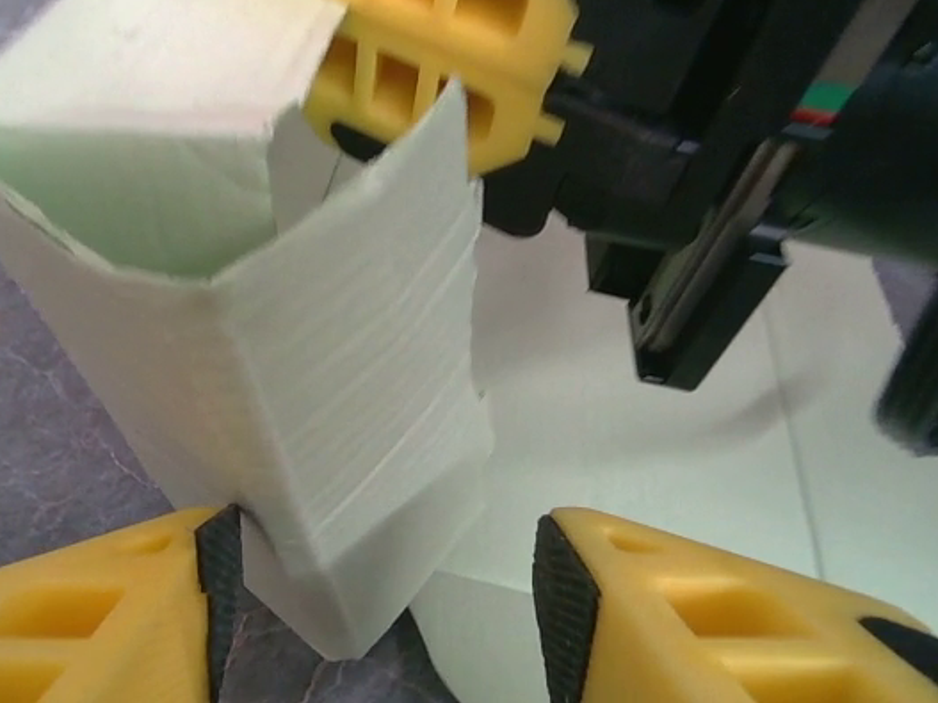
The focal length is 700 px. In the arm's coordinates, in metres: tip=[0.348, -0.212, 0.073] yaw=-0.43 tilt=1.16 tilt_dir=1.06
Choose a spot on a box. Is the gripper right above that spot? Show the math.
Box: at (337, 315)
Going straight down, the gripper lands at: (360, 606)
Offset right in the image ~ -0.010 m
Offset up in the image ~ 0.015 m
Image right, in the arm's axes = (cos(yaw), sin(yaw)) = (cos(-0.43), sin(-0.43)) = (0.909, -0.417)
Image up, in the arm's axes = (-sin(yaw), cos(yaw)) = (0.417, 0.909)
Move = offset right * image right + offset up * image up = -0.010 * (0.909, -0.417) + 0.015 * (0.417, 0.909) = (-0.003, 0.018) m
New position = tip + move = (0.348, -0.212) + (-0.003, 0.018) = (0.345, -0.194) m
Length of the move = sqrt((-0.003)**2 + 0.018**2) = 0.018 m
Lined up (within 0.02 m)? 0.018 < 0.02, so yes
